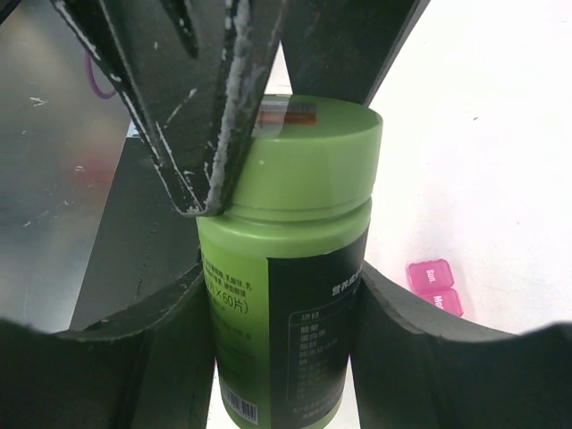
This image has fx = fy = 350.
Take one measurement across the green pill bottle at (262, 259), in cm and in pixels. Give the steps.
Real size ≈ 4.5 cm
Edge pixels: (202, 250), (359, 275)
Apparent size = √((359 − 202)² + (275 − 250)²) = 159 px
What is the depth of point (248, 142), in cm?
7.1
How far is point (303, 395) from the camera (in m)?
0.112
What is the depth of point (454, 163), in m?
0.397
